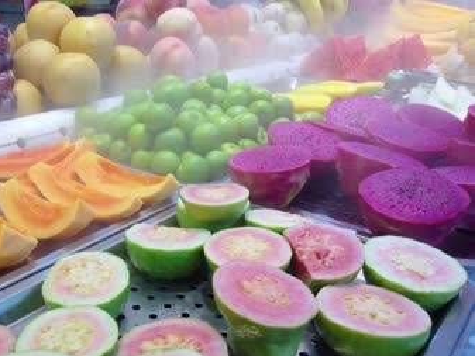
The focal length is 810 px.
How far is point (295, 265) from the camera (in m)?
0.68
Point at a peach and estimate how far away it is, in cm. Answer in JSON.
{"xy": [179, 26], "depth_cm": 120.8}
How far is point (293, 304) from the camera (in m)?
0.60
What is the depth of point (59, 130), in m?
0.98
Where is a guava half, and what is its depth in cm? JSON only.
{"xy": [371, 324], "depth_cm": 60.3}
